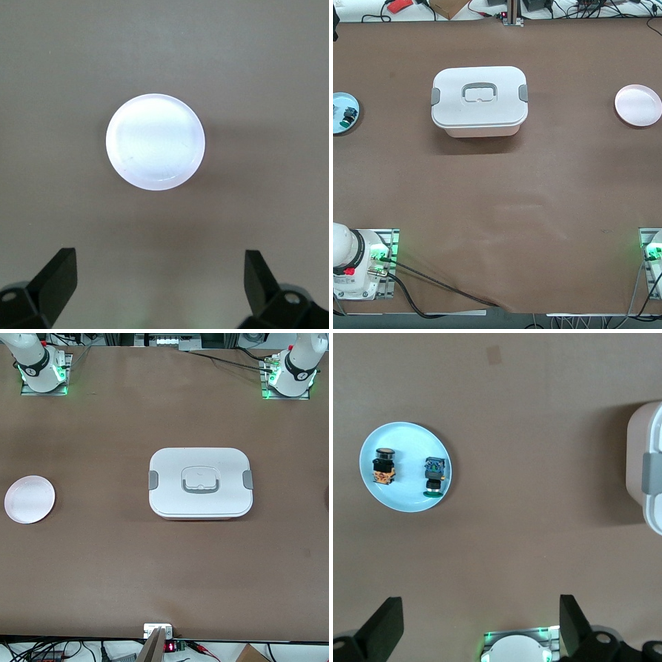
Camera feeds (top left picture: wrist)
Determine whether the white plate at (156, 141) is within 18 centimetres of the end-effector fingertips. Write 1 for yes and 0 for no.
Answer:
0
